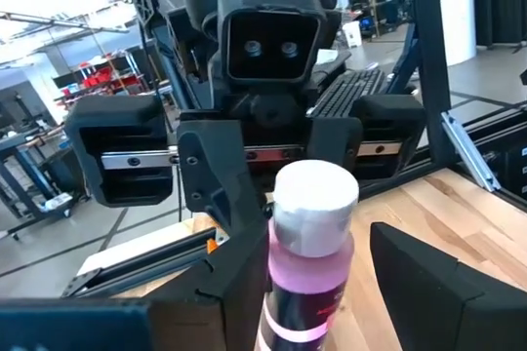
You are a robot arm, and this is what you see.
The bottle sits 0.020 meters from the gripper's fingertips.
